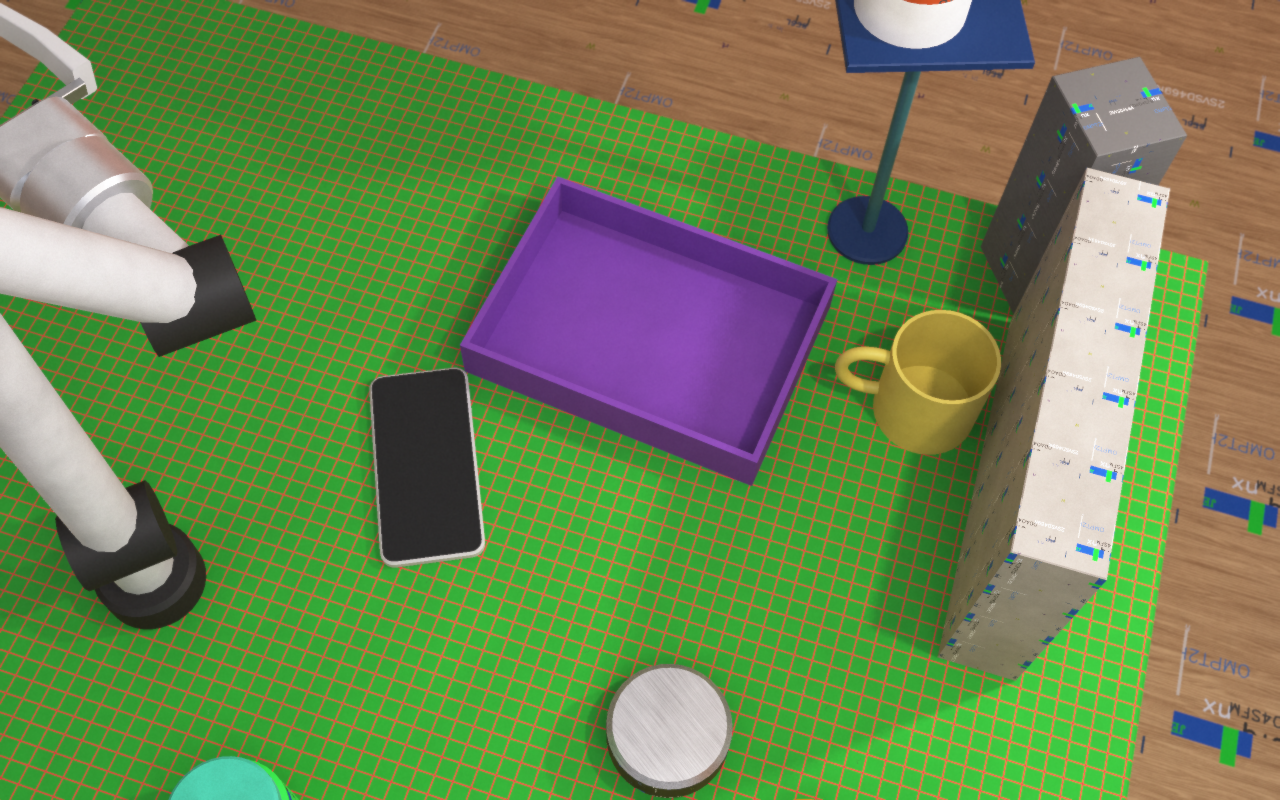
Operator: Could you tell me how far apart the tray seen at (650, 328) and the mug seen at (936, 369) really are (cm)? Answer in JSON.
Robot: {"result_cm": 22.9}
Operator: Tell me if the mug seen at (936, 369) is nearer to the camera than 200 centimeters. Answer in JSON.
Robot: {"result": true}
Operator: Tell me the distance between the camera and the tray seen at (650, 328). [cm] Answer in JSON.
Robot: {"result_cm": 110.4}
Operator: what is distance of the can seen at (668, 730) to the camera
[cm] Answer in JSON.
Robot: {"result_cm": 92.0}
